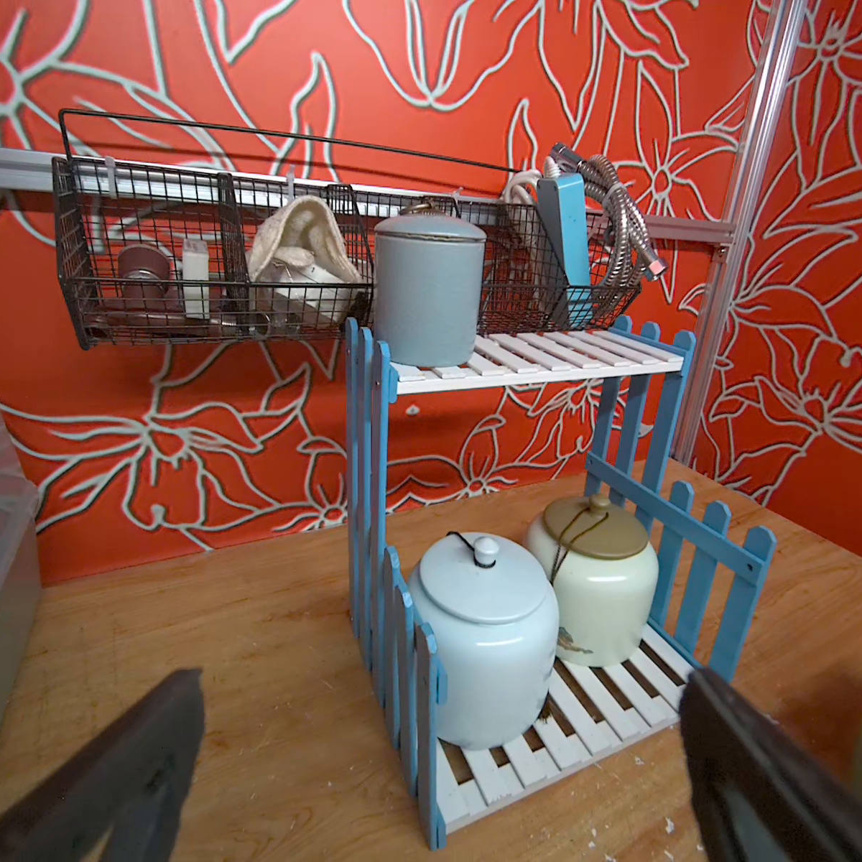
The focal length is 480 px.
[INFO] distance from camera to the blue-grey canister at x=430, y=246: 309 millimeters
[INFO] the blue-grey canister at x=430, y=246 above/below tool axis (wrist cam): up: 39 millimeters
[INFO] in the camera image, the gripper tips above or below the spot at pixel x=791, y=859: above
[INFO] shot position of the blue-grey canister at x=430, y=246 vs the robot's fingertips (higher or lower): higher
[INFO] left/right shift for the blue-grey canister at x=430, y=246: left: 3 millimeters
